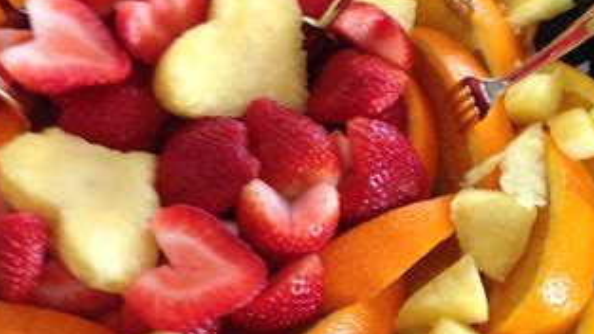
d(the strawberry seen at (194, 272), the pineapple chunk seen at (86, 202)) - 4.5 cm
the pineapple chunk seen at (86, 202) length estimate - 5.9 cm
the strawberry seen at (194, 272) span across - 3.7 cm
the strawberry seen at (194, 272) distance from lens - 57.2 cm
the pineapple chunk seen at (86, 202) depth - 59.4 cm
